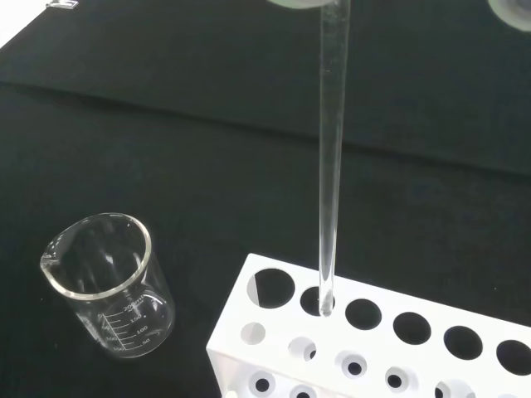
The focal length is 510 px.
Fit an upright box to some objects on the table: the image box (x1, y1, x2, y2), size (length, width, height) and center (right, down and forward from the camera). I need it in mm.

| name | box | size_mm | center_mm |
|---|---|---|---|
| clear glass beaker | [41, 213, 174, 358] | [68, 67, 97] | [-108, 68, 375] |

